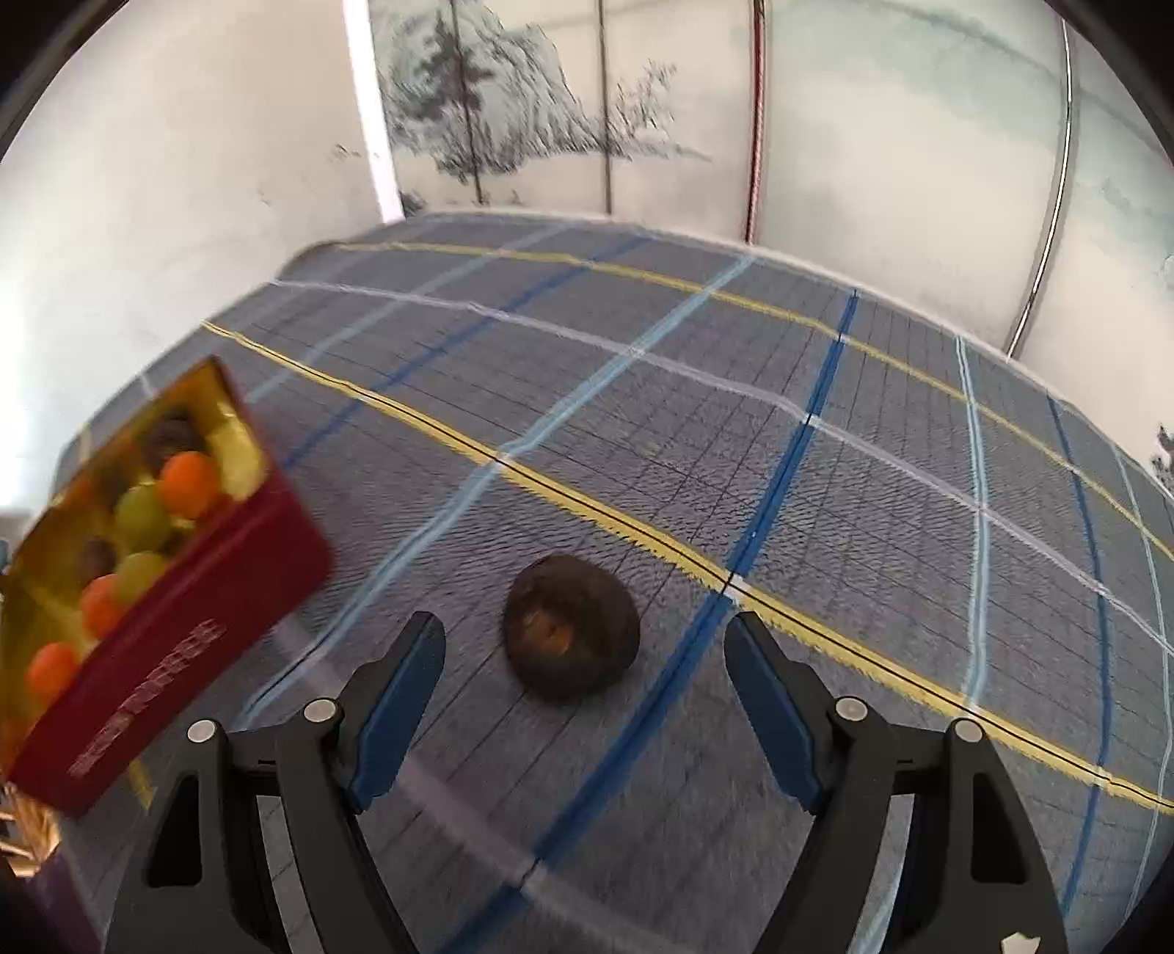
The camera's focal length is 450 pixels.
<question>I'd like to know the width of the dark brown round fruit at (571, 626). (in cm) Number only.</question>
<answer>3.7</answer>
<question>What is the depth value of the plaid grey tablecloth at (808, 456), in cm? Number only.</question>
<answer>18.3</answer>
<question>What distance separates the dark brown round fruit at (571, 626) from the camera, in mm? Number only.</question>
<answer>113</answer>
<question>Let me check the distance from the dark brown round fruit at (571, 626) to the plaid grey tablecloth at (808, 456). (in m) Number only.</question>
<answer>0.135</answer>
